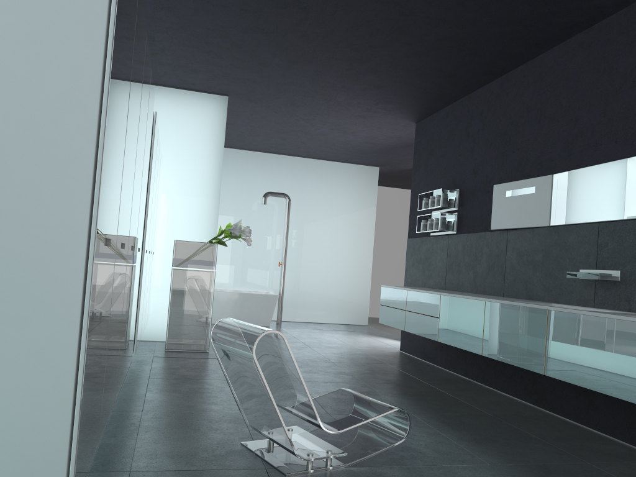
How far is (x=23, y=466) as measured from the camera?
1787 millimetres

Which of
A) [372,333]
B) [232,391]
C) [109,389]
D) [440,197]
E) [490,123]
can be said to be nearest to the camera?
[109,389]

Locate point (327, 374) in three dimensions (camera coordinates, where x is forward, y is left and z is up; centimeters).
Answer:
(659, -11, -148)

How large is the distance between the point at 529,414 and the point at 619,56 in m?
3.41

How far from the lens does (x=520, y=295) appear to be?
605cm

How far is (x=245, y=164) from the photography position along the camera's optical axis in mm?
12306

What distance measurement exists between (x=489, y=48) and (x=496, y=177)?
1.54m

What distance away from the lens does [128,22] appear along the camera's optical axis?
7.39 feet

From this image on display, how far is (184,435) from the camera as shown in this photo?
3909 millimetres

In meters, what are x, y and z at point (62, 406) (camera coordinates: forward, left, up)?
(1.82, 0.84, -0.52)

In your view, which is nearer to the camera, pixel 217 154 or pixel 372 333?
pixel 217 154

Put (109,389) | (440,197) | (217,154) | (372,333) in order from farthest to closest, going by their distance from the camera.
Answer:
(372,333) > (217,154) > (440,197) > (109,389)

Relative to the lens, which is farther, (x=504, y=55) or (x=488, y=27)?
(x=504, y=55)

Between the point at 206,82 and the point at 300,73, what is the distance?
1.53m

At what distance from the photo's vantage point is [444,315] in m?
6.17

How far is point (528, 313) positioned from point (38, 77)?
4.14 m

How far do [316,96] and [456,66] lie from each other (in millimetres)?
2295

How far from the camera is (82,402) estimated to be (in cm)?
185

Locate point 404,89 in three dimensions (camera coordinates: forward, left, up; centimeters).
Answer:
(755, -118, 221)

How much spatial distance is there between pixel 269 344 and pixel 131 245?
106cm

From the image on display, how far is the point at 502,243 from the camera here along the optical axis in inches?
254

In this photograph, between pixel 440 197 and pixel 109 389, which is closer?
pixel 109 389

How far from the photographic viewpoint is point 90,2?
1.86m
